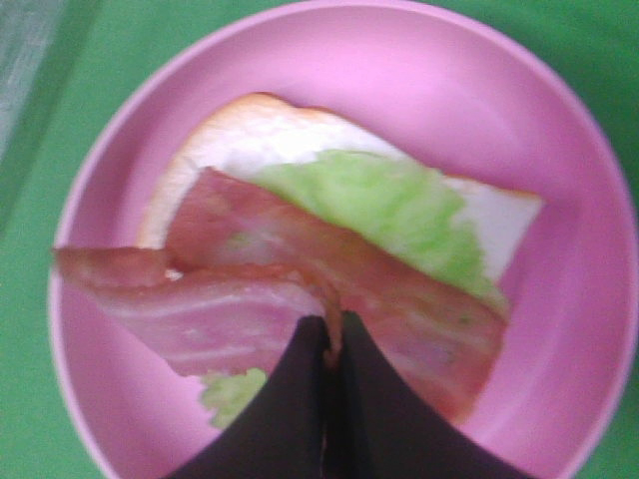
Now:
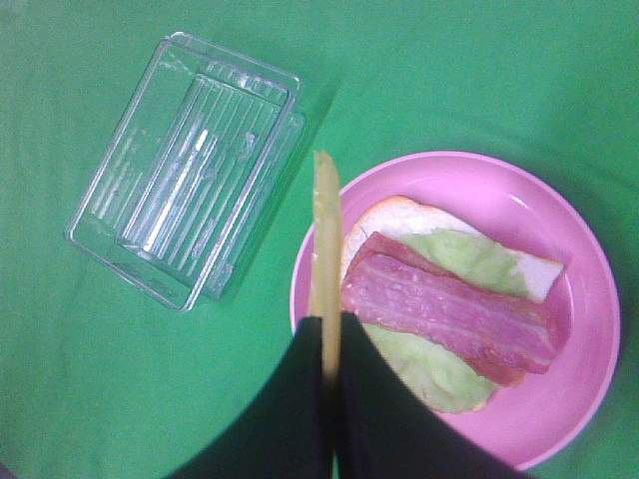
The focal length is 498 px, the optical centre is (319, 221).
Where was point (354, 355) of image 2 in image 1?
on the gripper
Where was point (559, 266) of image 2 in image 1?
[537, 202]
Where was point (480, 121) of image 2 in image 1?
out of view
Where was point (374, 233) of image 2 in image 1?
[210, 169]
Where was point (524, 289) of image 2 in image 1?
[475, 249]
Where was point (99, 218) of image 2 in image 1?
out of view
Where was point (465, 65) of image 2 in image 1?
out of view
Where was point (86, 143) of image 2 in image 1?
out of view
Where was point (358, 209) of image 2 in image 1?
[184, 123]
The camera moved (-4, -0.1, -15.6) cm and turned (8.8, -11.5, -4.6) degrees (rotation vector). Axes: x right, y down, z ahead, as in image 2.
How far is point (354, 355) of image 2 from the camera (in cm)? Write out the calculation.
Same point in image 1: it moves with the camera, so can't triangulate
Depth ~ 9.5 cm
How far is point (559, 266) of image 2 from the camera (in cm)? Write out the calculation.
Same point in image 1: (537, 202)
Lens distortion: small
With the camera's turn undone = (537, 202) rotated by (-8.8, 11.5, 4.6) degrees = (670, 306)
Shift in x = 670 - 559 = 111 px
Pixels from centre = 670 - 319 = 351 px
Depth = (focal length * move right - pixels from centre * move ahead) / shift = (498 * (-4) - 351 * (-15.6)) / 111 = (-1992 - (-5475.6)) / 111 = 3483.6 / 111 = 31.4 cm
